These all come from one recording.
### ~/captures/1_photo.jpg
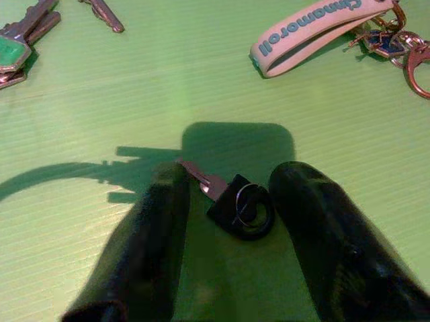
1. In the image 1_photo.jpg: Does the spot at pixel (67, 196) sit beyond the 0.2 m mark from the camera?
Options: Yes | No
No
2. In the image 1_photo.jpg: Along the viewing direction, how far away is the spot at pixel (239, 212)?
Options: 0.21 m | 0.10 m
0.10 m
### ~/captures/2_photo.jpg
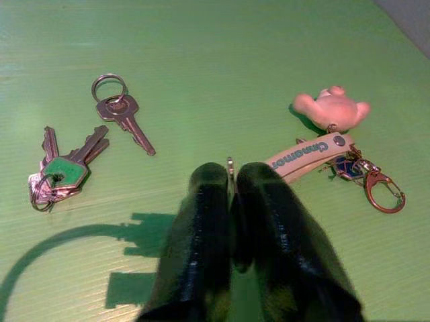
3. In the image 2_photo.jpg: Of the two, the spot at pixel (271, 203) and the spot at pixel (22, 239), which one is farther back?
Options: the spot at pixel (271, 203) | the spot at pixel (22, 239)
the spot at pixel (22, 239)
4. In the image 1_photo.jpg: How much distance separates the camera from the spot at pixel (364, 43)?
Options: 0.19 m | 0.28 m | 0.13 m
0.13 m
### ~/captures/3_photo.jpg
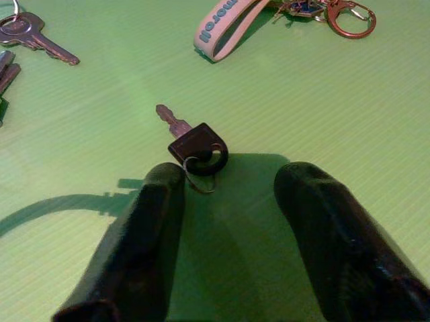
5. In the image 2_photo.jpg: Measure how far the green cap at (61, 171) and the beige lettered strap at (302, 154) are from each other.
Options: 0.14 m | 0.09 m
0.14 m
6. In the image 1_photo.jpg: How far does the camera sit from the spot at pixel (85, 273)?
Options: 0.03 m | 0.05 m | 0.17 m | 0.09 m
0.09 m
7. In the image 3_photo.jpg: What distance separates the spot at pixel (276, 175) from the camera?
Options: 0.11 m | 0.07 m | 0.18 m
0.11 m
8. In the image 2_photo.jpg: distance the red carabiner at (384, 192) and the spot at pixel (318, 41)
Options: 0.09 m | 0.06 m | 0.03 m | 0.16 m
0.16 m
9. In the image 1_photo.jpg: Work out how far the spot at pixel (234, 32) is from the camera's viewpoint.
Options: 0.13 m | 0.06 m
0.13 m
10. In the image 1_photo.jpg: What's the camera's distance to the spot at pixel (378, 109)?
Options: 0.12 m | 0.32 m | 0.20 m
0.12 m
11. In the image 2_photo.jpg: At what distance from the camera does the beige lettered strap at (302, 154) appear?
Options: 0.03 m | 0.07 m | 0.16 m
0.16 m
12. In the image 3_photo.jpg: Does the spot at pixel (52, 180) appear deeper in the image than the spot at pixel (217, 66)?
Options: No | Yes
No
